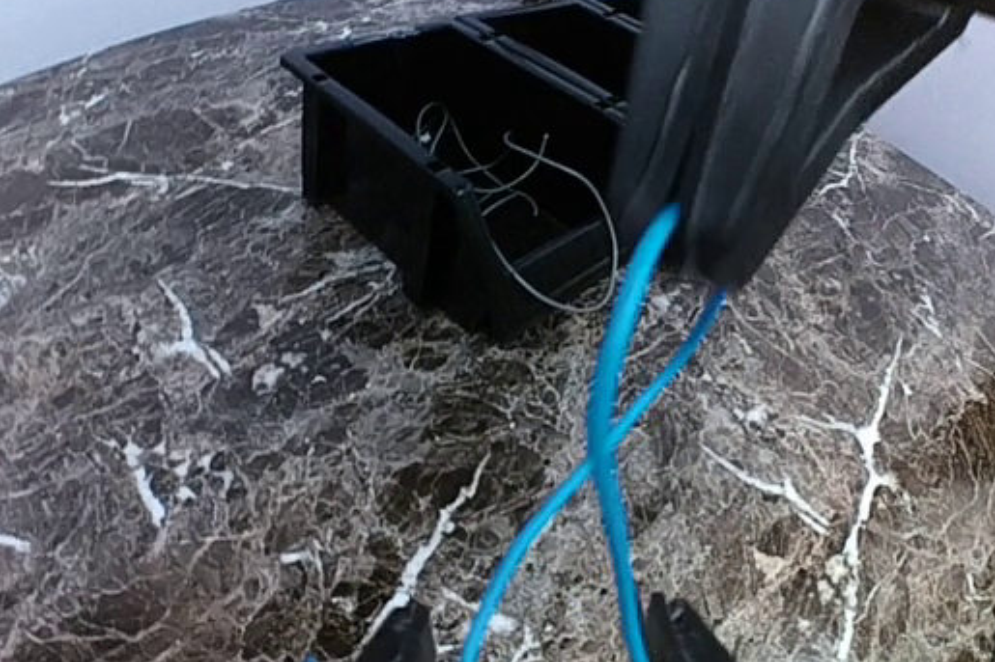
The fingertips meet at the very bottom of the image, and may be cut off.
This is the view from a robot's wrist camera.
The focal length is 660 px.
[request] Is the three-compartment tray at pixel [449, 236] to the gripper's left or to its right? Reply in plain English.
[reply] Left, as far as I can tell.
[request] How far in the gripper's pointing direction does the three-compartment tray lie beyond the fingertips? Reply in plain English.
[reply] Looks like 200 mm.
